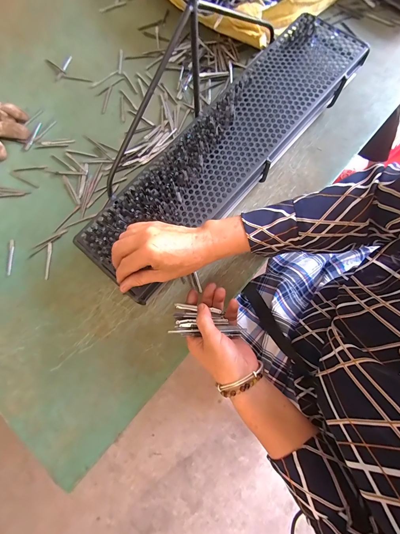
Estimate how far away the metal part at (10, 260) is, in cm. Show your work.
Edges: (12, 239), (8, 276)
True size ≈ 6.5 cm
Size in pixels = sqrt((12 - 8)^2 + (276 - 239)^2) = 37 px
Focal length ≈ 250 px
Depth = focal length * true size / size in pixels = 250 * 6.5 / 37 = 43.9 cm
